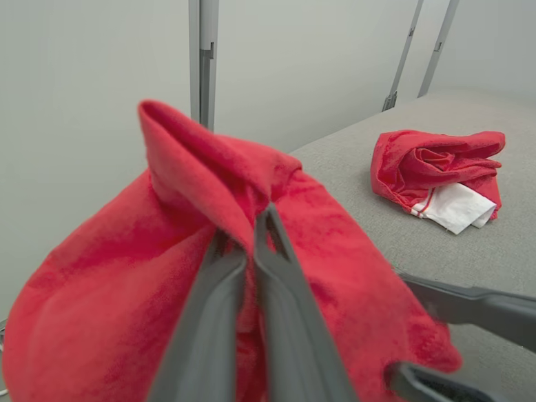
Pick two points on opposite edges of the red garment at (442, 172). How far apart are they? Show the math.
Physical span ≈ 17.4 cm
Edge pixels: (370, 168), (496, 175)
Span in pixels = √((496 − 370)² + (175 − 168)²) = 126 px
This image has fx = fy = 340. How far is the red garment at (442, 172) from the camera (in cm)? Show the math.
Depth = focal length × physical span / span in pixels = 340 × 17.4 / 126 = 47.0 cm
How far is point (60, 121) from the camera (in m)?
0.533
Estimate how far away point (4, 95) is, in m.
0.461
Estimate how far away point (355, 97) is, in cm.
130.4
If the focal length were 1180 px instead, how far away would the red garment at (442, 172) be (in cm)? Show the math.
Depth = focal length × physical span / span in pixels = 1180 × 17.4 / 126 = 163.0 cm
